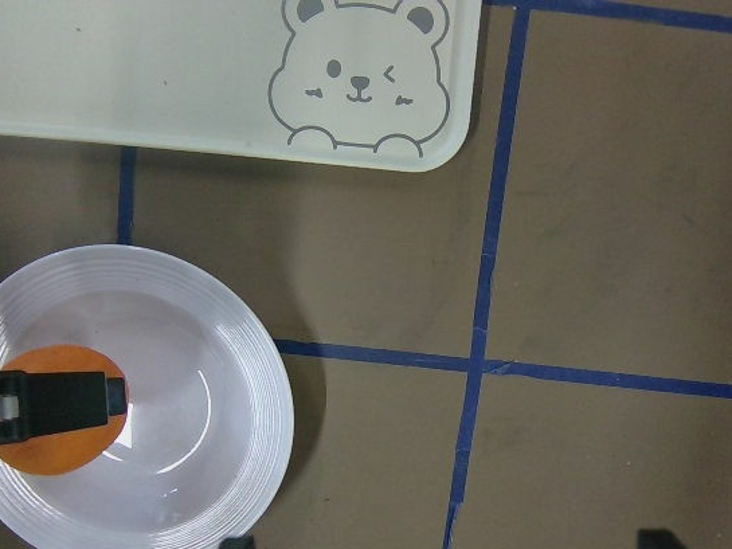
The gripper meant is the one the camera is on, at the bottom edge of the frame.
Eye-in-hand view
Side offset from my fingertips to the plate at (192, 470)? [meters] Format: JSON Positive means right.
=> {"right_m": -0.15}
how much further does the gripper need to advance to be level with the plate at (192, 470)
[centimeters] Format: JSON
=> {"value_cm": 27}
